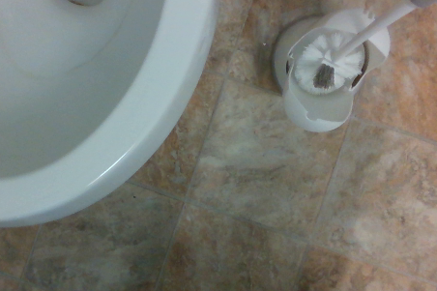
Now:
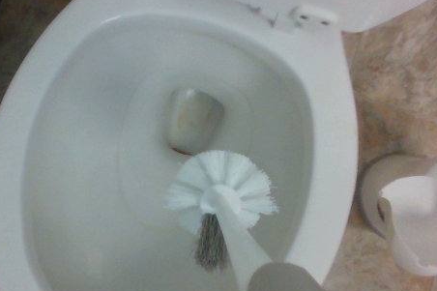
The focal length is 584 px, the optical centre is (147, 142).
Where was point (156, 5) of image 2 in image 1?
out of view
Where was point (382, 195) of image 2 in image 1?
[290, 56]
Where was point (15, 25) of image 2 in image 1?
out of view
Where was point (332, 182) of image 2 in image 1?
[183, 6]
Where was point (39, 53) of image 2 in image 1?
out of view
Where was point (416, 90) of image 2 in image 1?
out of view
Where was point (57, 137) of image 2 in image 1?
out of view
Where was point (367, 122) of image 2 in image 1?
out of view
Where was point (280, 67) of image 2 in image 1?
out of view
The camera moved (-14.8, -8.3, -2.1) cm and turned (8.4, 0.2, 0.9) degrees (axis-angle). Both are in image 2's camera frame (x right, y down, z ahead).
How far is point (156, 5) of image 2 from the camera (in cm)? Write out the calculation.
Match in image 1: out of view, so can't triangulate
Estimated depth ≈ 56.5 cm
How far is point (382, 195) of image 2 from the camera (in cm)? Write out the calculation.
Match in image 1: (290, 56)
Lens distortion: small
Corrected for the turn = (290, 56) rotated by (-8.4, -0.2, -0.9) degrees = (286, 140)
Disparity in x = 286 - 382 = -96 px
Pixels from centre = 286 - 147 = 139 px
Depth = (focal length · move right - pixels from centre · move ahead) / disparity = (584 · (-14.8) - 139 · (-2.1)) / (-96) = (-8643.2 - (-291.9)) / (-96) = -8351.3 / (-96) = 87.0 cm
